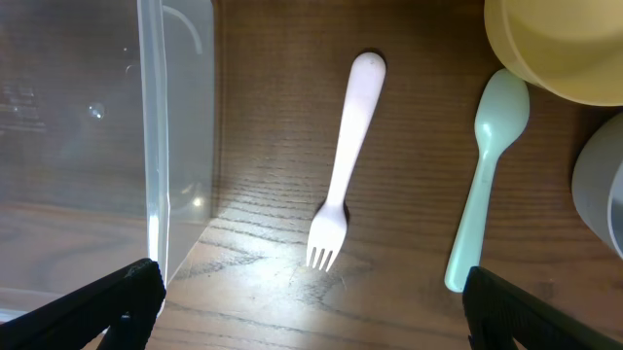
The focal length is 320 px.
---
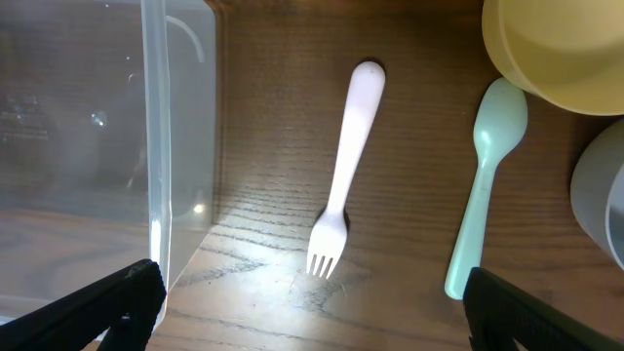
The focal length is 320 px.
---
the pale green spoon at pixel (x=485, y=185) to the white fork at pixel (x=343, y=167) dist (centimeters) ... 10
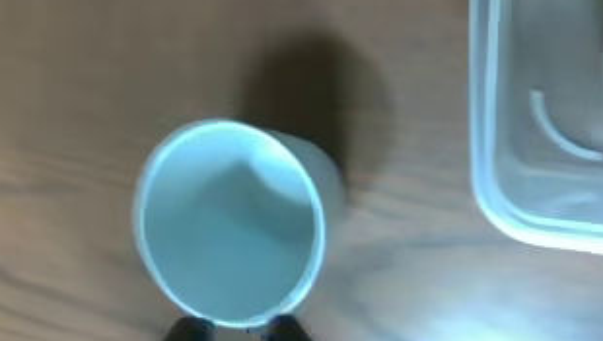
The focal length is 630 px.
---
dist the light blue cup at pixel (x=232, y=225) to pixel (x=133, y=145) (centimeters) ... 8
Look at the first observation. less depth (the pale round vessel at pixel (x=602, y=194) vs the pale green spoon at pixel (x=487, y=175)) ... pale round vessel
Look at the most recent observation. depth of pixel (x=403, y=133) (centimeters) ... 30
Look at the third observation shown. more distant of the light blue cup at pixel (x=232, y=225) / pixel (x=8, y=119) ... pixel (x=8, y=119)
